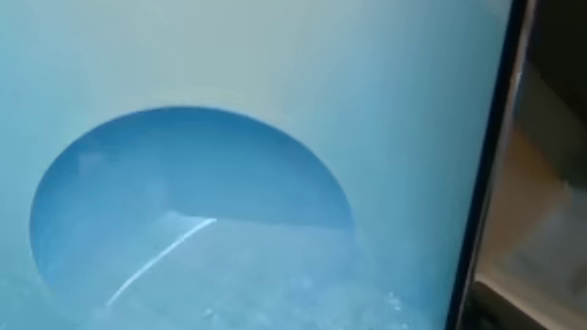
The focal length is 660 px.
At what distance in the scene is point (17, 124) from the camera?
2.80 inches

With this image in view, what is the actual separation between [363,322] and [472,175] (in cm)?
2.6

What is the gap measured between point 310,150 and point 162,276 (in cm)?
2.7

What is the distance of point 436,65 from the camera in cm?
7.1

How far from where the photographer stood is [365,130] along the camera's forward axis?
0.247 feet

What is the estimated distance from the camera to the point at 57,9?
0.211 ft

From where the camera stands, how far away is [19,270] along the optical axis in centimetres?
8.3

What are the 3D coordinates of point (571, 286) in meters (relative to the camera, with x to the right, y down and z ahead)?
(0.695, 0.301, 1.849)

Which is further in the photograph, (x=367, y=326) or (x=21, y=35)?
(x=367, y=326)

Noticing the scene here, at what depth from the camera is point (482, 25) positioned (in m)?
0.069

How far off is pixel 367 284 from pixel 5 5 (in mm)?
56

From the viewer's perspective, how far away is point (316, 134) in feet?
0.246

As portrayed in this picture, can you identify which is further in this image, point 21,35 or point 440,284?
point 440,284

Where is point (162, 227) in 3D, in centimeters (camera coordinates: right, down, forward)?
(-1.6, 0.8, 8.1)

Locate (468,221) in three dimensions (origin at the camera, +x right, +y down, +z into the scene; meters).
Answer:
(0.020, 0.006, 0.084)

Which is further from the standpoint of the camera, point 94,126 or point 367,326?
point 367,326

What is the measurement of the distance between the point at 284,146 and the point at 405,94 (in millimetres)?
14

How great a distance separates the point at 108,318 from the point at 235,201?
0.026 meters

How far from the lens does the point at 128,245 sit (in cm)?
8.3

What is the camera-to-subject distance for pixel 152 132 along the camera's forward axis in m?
0.073
